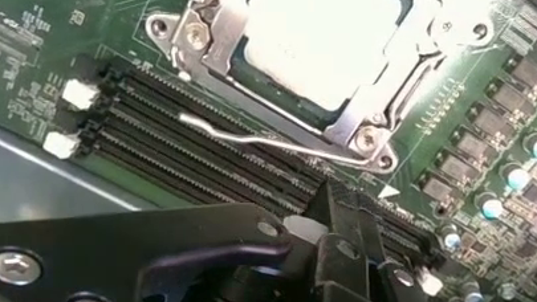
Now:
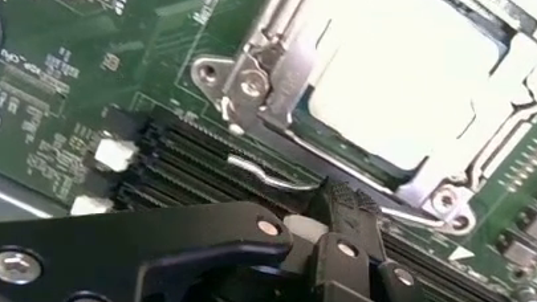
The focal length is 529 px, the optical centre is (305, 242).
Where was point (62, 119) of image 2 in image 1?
[37, 69]
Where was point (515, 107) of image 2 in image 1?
[422, 56]
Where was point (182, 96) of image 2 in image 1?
[138, 47]
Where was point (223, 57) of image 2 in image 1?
[172, 13]
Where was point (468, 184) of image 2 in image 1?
[387, 126]
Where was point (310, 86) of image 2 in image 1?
[245, 37]
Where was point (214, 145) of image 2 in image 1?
[166, 90]
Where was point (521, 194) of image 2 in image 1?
[437, 136]
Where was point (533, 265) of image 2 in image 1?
[453, 202]
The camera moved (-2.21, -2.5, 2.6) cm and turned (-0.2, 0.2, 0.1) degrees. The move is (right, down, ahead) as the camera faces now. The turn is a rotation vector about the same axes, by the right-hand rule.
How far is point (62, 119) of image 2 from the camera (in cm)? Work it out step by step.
In image 1: (37, 69)
Lens distortion: small
Corrected for the turn = (37, 69) rotated by (0.2, -0.2, -0.1) degrees = (34, 67)
Disparity in y = 67 - 119 = -52 px
Pixels from centre = 67 - 242 = -175 px
Depth = (focal length * move down - pixels from centre * move ahead) / disparity = (529 * (-2.5) - (-175) * 2.6) / (-52) = (-1322.5 - (-455)) / (-52) = -867.5 / (-52) = 16.7 cm
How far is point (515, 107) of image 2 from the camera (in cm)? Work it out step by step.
In image 1: (422, 56)
Lens distortion: small
Corrected for the turn = (422, 56) rotated by (0.2, -0.2, -0.1) degrees = (420, 54)
Disparity in x = 420 - 515 = -95 px
Pixels from centre = 420 - 305 = 115 px
Depth = (focal length * move right - pixels from centre * move ahead) / disparity = (529 * (-2.21) - 115 * 2.6) / (-95) = (-1169.09 - 299) / (-95) = -1468.09 / (-95) = 15.5 cm
